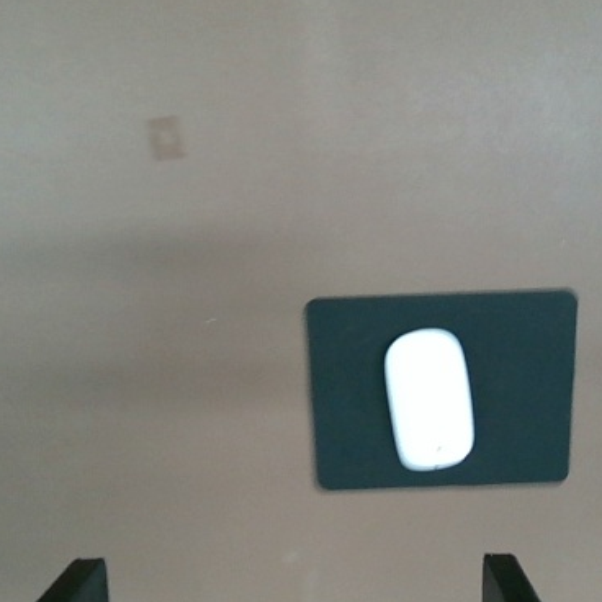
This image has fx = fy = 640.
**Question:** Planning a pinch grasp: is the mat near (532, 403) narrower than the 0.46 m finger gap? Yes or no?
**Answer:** yes

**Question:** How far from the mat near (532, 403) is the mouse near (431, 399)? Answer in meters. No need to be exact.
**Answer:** 0.08 m

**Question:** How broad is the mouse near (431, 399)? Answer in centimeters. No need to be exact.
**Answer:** 7 cm

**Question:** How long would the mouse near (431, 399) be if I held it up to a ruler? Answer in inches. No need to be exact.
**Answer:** 5 in

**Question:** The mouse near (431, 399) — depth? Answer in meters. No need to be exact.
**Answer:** 0.49 m

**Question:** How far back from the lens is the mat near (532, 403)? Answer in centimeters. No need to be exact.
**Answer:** 51 cm

